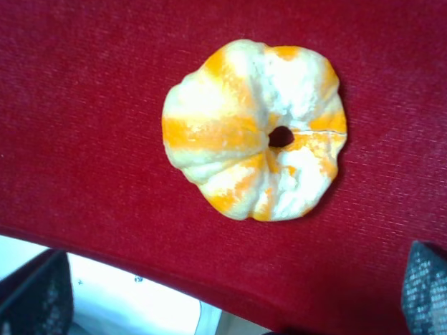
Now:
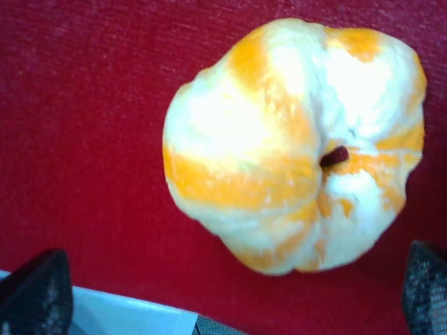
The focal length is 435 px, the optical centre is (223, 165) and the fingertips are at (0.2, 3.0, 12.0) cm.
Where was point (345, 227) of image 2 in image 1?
[291, 184]
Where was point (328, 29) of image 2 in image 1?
[269, 46]
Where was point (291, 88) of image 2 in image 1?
[238, 72]
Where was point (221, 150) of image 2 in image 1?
[195, 111]
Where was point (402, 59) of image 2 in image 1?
[314, 61]
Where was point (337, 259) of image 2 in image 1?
[286, 210]
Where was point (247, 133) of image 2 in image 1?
[211, 100]
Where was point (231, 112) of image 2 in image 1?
[202, 90]
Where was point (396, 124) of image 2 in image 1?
[317, 106]
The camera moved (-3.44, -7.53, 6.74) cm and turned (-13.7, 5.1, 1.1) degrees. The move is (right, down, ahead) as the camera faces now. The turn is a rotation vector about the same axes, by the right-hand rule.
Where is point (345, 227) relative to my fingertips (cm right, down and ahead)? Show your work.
In image 1: (291, 184)
Lens distortion: small
Corrected for the turn = (291, 184) rotated by (13.7, -5.1, -1.1) degrees = (252, 78)
Disparity in y = 78 - 227 = -149 px
Pixels from centre = 78 - 165 = -87 px
Depth = (focal length · move down - pixels from centre · move ahead) / disparity = (435 · (-7.53) - (-87) · 6.74) / (-149) = (-3275.55 - (-586.38)) / (-149) = -2689.17 / (-149) = 18.0 cm
Right of the camera = (x - centre x) · depth / focal length = (345 - 223) · 18.0 / 435 = 5.0 cm
Down from the camera = (y - centre y) · depth / focal length = (227 - 165) · 18.0 / 435 = 2.6 cm
From the fingertips = (right, down, depth) - fingertips = (5.0, 2.6, 18.0) - (0.2, 3.0, 12.0) = (4.8, -0.4, 6.0) cm
Between the fingers? no
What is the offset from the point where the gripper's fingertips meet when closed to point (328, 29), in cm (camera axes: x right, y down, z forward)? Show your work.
In image 1: (269, 46)
Lens distortion: small
Corrected for the turn = (269, 46) rotated by (13.7, -5.1, -1.1) degrees = (229, -76)
Disparity in y = -76 - 29 = -105 px
Pixels from centre = -76 - 165 = -241 px
Depth = (focal length · move down - pixels from centre · move ahead) / disparity = (435 · (-7.53) - (-241) · 6.74) / (-105) = (-3275.55 - (-1624.34)) / (-105) = -1651.21 / (-105) = 15.7 cm
Right of the camera = (x - centre x) · depth / focal length = (328 - 223) · 15.7 / 435 = 3.8 cm
Down from the camera = (y - centre y) · depth / focal length = (29 - 165) · 15.7 / 435 = -4.9 cm
From the fingertips = (right, down, depth) - fingertips = (3.8, -4.9, 15.7) - (0.2, 3.0, 12.0) = (3.6, -7.9, 3.7) cm
Between the fingers? no
